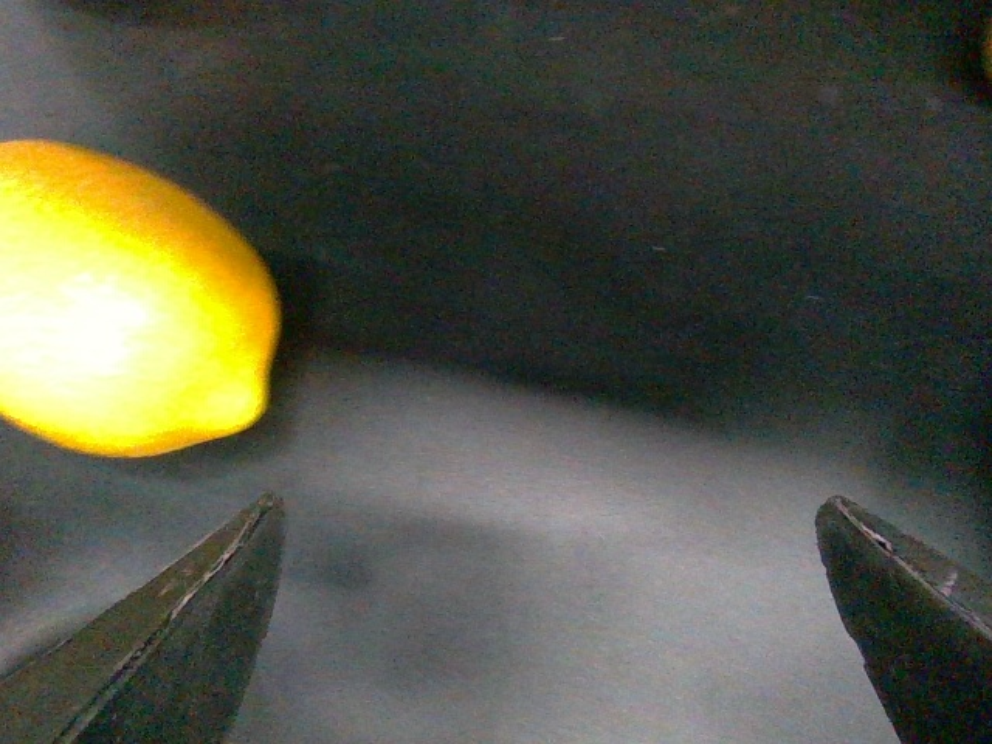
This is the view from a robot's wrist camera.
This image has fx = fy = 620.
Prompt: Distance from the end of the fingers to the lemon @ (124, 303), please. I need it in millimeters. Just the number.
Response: 100

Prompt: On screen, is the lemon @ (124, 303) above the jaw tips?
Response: yes

